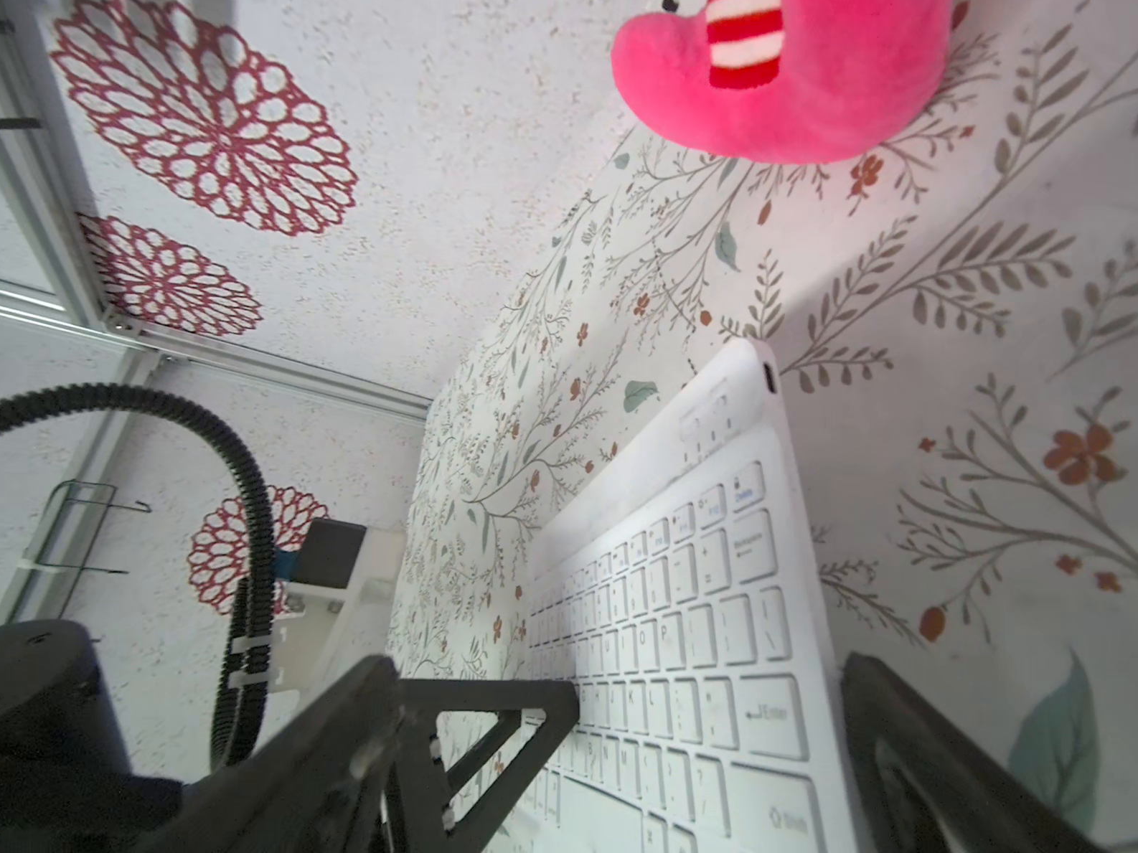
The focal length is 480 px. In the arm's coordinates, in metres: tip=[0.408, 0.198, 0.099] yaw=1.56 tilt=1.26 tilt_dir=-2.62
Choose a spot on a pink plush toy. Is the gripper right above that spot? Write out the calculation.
Pink plush toy: pixel (789, 77)
Where the gripper would land: (755, 690)
Gap right in the picture ≈ 0.046 m
Gap up in the picture ≈ 0.155 m
Picture right, in the arm's axes = (cos(yaw), sin(yaw)) = (cos(1.56), sin(1.56)) = (0.011, 1.000)
Picture up, in the arm's axes = (-sin(yaw), cos(yaw)) = (-1.000, 0.011)
Move = gap right * picture right + gap up * picture up = 0.046 * (0.011, 1.000) + 0.155 * (-1.000, 0.011) = (-0.154, 0.048) m
New position = tip + move = (0.408, 0.198) + (-0.154, 0.048) = (0.254, 0.246) m
Distance to move = sqrt((-0.154)^2 + 0.048^2) = 0.161 m
Lined up (within 0.02 m)? 0.161 >= 0.02, so no
